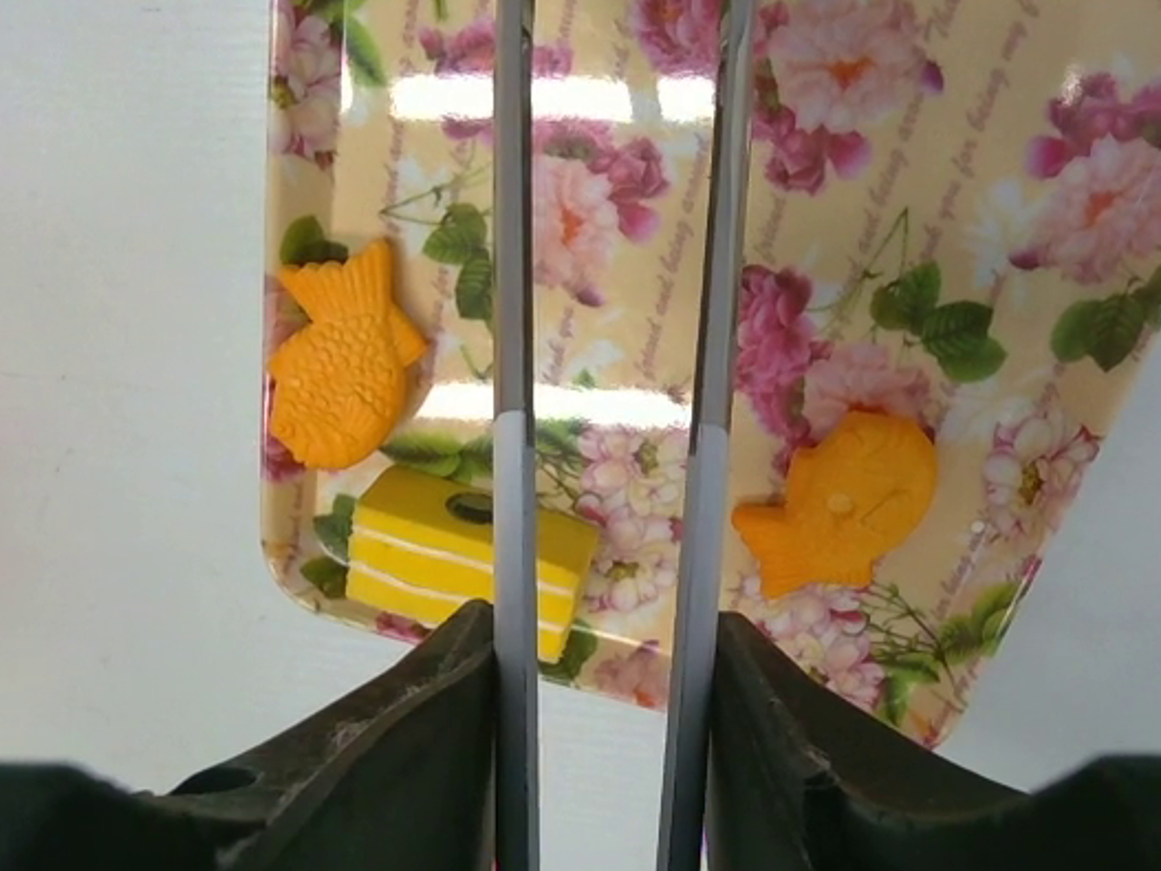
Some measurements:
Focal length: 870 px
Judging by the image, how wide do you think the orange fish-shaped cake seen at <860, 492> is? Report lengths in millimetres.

I'd put it at 34mm.

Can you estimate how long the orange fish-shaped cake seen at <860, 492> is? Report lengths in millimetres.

Approximately 61mm.

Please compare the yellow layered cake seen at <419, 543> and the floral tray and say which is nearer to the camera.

The floral tray, I think.

